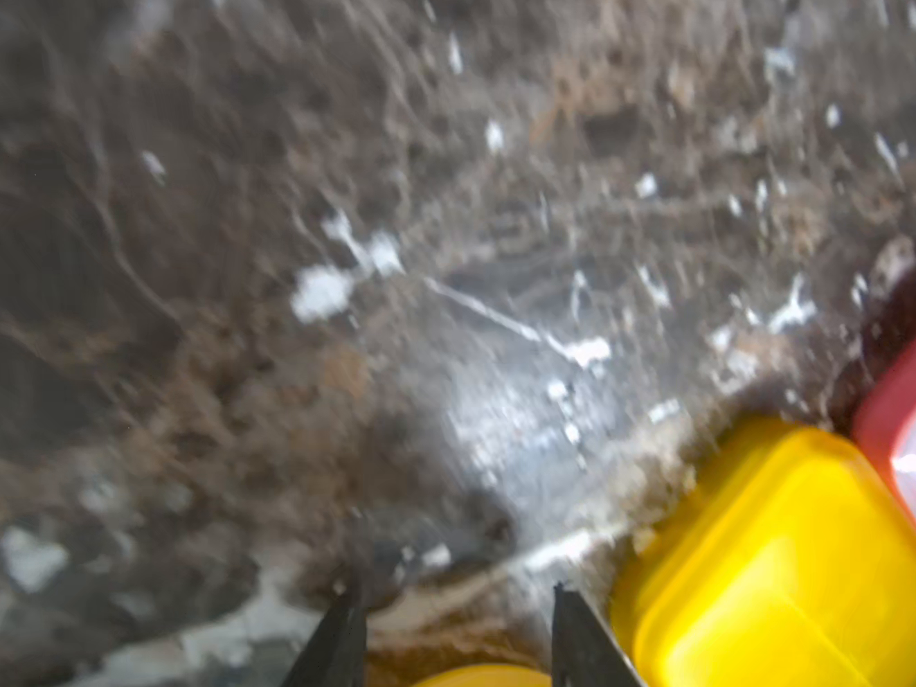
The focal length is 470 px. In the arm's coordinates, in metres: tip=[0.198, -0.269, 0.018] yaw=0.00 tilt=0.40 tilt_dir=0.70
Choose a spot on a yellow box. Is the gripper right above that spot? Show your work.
Yellow box: at (783, 609)
Where the gripper would land: (444, 592)
Offset right in the picture ≈ 0.074 m
Offset up in the picture ≈ -0.006 m
Picture right, in the arm's axes = (cos(yaw), sin(yaw)) = (cos(0.00), sin(0.00)) = (1.000, 0.000)
Picture up, in the arm's axes = (-sin(yaw), cos(yaw)) = (0.000, 1.000)
Move = offset right × picture right + offset up × picture up = 0.074 × (1.000, 0.000) + (-0.006) × (0.000, 1.000) = (0.074, -0.006) m
Target = tip + move = (0.198, -0.269) + (0.074, -0.006) = (0.272, -0.275) m
Distance to move = √(0.074² + (-0.006)²) = 0.074 m
Lined up (within 0.02 m)? 0.074 ≥ 0.02, so no
